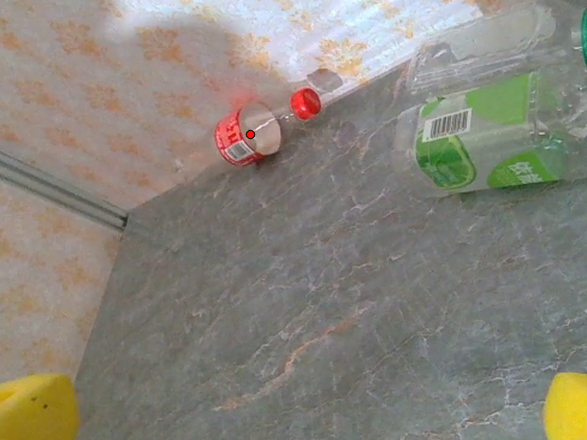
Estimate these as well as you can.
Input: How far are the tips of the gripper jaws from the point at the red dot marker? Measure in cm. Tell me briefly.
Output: The point at the red dot marker lies roughly 44.7 cm from the fingertips.
